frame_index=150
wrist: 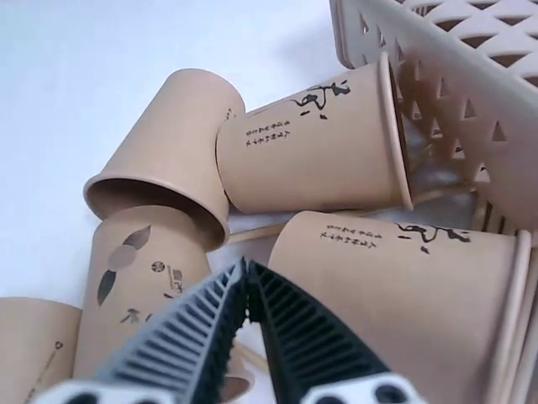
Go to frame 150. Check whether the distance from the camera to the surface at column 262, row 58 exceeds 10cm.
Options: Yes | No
Yes
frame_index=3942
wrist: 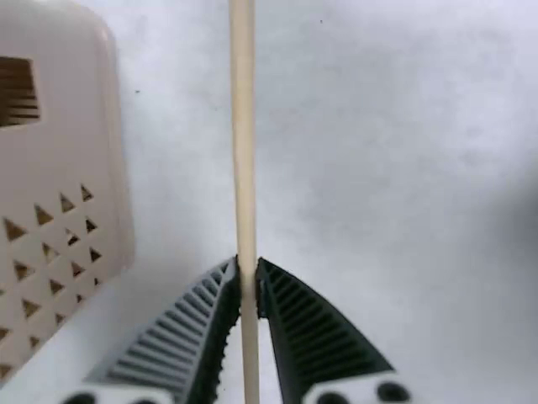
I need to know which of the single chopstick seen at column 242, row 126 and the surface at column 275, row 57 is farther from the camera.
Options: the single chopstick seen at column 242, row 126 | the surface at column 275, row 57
the surface at column 275, row 57
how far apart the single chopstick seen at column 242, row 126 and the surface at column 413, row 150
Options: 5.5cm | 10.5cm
10.5cm
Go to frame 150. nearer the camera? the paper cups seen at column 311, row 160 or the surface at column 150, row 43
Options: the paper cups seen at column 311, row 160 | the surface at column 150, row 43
the paper cups seen at column 311, row 160
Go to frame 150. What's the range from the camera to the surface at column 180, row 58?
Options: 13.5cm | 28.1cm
28.1cm
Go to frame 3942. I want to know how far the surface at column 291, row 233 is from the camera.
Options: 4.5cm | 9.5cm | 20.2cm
20.2cm
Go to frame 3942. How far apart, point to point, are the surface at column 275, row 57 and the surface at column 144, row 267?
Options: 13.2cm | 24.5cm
13.2cm
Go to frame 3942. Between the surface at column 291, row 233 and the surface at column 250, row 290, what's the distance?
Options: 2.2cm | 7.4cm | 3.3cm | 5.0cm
7.4cm
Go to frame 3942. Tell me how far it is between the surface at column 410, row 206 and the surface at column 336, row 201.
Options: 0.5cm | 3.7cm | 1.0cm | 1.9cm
3.7cm
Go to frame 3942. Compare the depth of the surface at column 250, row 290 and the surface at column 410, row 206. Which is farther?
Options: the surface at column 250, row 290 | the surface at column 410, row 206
the surface at column 410, row 206
